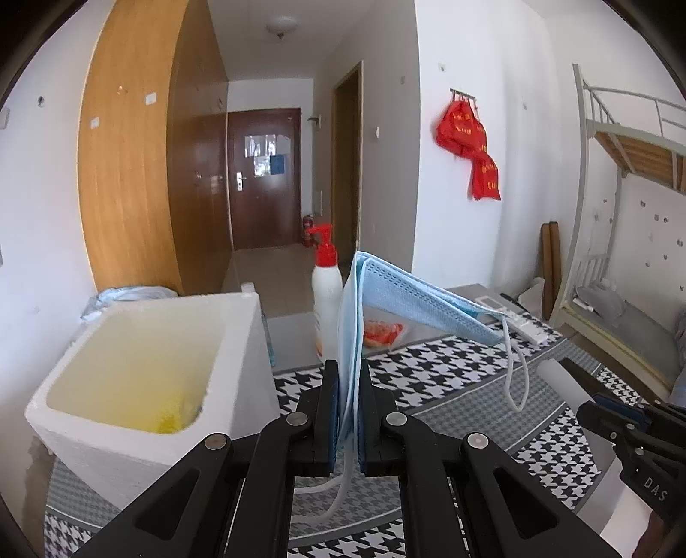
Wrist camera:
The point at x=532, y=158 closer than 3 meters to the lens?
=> yes
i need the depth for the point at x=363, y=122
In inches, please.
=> 67.9 inches
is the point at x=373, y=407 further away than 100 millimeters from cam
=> no
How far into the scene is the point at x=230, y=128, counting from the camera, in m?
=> 2.811 meters
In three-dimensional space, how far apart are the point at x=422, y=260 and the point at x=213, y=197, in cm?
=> 202.8 centimeters
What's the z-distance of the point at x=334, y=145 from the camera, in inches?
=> 94.0 inches
